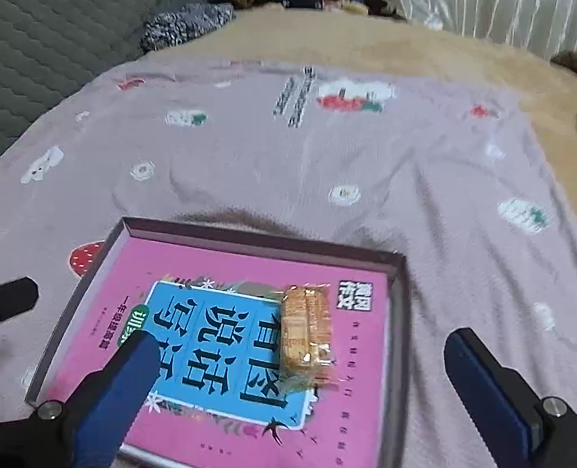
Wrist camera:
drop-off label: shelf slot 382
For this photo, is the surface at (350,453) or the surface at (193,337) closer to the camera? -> surface at (350,453)
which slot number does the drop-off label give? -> slot 382
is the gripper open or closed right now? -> it's open
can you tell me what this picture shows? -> a small clear-wrapped packet sits on a pink and blue tray with lettering on it, on a wrinkled pale printed sheet, with dark gripper tips at the sides.
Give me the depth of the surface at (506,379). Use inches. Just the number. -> 3.1
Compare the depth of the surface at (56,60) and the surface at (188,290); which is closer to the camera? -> surface at (188,290)
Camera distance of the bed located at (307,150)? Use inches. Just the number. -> 18.9
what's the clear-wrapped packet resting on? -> the clear-wrapped packet is on the pink and blue tray with a dark rim.
